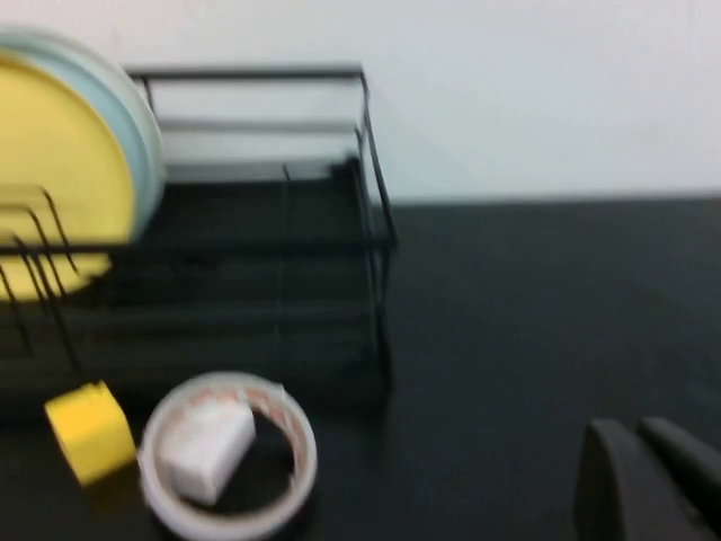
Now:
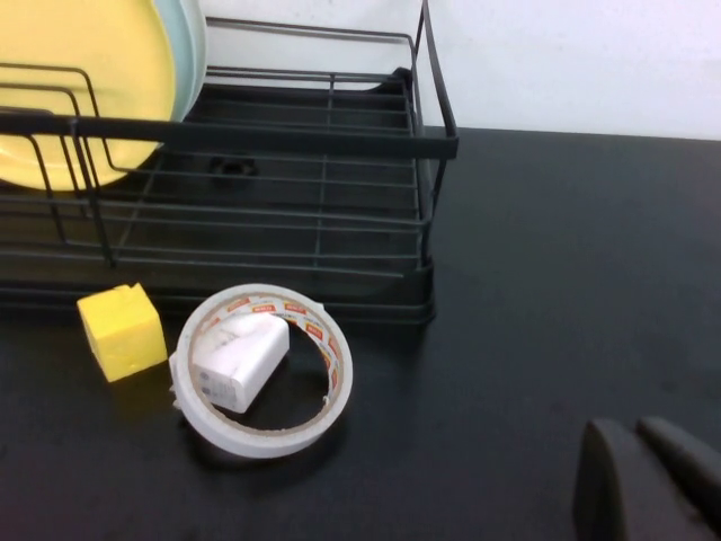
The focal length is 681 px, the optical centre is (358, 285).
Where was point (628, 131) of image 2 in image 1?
[567, 193]
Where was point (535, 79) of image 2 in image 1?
[474, 154]
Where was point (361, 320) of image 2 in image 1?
[323, 398]
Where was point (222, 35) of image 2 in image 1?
[178, 133]
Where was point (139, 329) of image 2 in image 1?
[106, 431]
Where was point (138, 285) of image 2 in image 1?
[103, 384]
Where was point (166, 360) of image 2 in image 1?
[134, 458]
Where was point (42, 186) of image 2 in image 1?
[6, 299]
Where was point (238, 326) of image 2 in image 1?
[202, 416]
